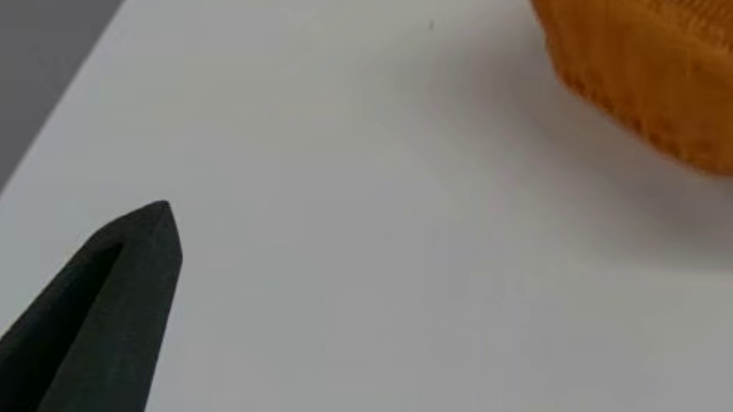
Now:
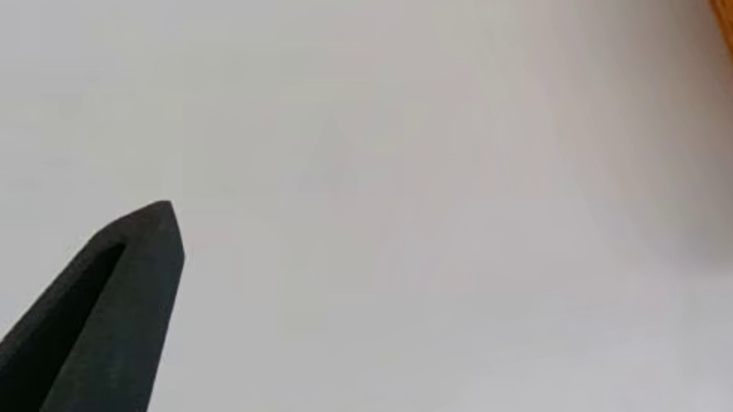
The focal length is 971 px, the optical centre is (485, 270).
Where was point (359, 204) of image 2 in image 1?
[620, 326]
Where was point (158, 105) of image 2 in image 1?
[431, 199]
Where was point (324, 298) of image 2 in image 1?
out of view
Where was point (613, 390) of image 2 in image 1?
out of view
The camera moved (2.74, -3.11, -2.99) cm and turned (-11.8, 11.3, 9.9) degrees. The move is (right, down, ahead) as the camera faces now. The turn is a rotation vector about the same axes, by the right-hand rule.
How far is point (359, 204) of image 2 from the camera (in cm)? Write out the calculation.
Match in image 1: (620, 326)
Lens distortion: small
With the camera's turn undone = (620, 326) rotated by (11.8, -11.3, -9.9) degrees = (418, 118)
Shift in y = 118 - 204 = -86 px
Pixels from centre = 118 - 270 = -152 px
Depth = (focal length * move down - pixels from centre * move ahead) / shift = (971 * (-3.11) - (-152) * (-2.99)) / (-86) = (-3019.81 - 454.48) / (-86) = -3474.29 / (-86) = 40.4 cm
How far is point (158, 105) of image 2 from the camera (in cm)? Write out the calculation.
Match in image 1: (431, 199)
Lens distortion: small
With the camera's turn undone = (431, 199) rotated by (11.8, -11.3, -9.9) degrees = (198, 15)
Shift in y = 15 - 105 = -90 px
Pixels from centre = 15 - 270 = -255 px
Depth = (focal length * move down - pixels from centre * move ahead) / shift = (971 * (-3.11) - (-255) * (-2.99)) / (-90) = (-3019.81 - 762.45) / (-90) = -3782.26 / (-90) = 42.0 cm
